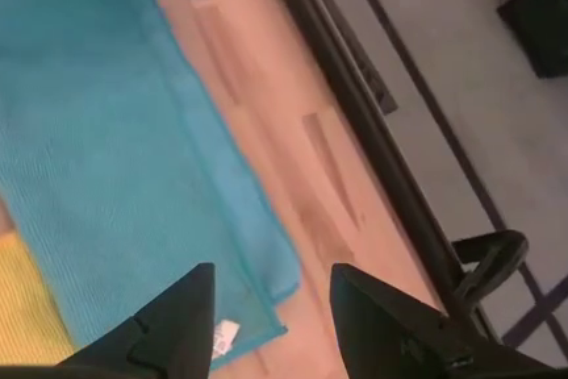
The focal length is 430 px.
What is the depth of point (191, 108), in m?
0.32
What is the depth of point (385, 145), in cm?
36.6
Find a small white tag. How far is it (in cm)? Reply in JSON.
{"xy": [226, 329], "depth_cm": 26.9}
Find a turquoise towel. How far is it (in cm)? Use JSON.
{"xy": [124, 180], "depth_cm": 28.0}
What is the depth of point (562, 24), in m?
2.08
